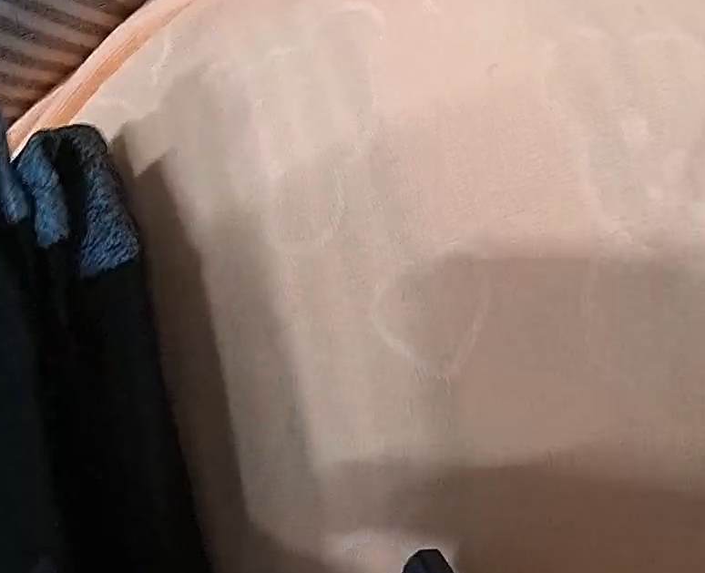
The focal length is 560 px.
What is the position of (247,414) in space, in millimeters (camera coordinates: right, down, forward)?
(-29, 35, 150)

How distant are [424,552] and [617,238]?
3.14 inches

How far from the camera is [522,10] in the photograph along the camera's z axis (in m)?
0.13

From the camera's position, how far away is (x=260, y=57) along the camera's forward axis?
168 mm

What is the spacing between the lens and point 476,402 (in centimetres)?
12.4

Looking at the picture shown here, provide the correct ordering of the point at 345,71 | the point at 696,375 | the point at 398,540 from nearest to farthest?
the point at 696,375 < the point at 398,540 < the point at 345,71

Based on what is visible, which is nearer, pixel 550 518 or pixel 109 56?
pixel 550 518

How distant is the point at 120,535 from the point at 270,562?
45 mm

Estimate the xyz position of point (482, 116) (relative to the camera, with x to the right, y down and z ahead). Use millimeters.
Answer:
(34, -43, 135)

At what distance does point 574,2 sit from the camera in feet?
0.41

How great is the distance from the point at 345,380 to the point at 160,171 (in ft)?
0.32

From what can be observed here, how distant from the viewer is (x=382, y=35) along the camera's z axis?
0.15 meters

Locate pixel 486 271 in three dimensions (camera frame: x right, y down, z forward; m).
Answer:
(0.031, -0.004, 0.128)

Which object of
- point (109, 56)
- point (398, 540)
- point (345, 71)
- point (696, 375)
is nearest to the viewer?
point (696, 375)

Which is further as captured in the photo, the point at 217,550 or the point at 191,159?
the point at 191,159

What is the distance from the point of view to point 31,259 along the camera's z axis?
128 millimetres

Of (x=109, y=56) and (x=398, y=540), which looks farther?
(x=109, y=56)

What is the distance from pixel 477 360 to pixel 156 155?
0.416 ft

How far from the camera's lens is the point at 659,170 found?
113mm

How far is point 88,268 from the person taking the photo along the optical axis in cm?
13.7

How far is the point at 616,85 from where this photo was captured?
12.0cm

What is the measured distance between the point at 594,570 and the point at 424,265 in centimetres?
8.0
